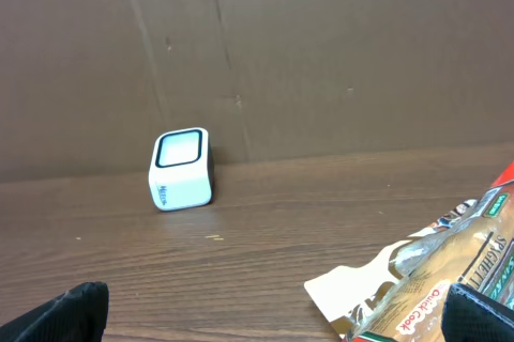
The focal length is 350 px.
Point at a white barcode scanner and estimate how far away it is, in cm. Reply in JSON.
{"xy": [182, 164], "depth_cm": 53.2}
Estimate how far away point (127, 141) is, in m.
0.697
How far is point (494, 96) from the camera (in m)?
0.554
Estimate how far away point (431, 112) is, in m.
0.580
